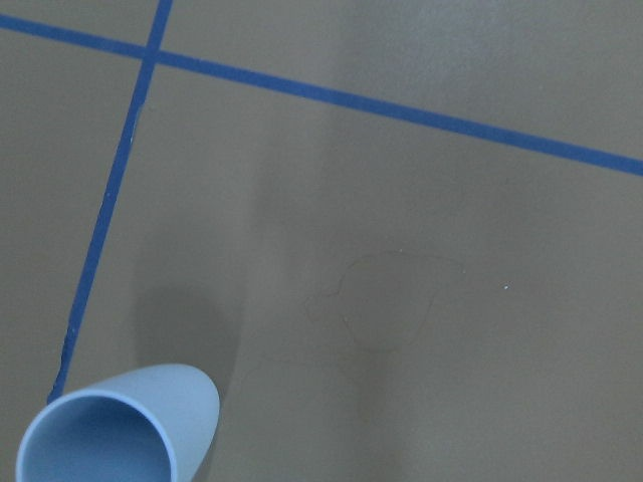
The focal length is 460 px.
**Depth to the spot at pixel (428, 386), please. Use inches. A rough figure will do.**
12 inches

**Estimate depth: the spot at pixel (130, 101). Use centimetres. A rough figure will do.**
34 centimetres

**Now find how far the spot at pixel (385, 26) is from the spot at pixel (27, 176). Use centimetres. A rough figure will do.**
28 centimetres

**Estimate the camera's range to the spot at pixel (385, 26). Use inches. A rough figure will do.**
13 inches

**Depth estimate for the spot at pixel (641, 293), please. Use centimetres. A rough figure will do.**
30 centimetres

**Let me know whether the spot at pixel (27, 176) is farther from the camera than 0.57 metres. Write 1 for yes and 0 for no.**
0

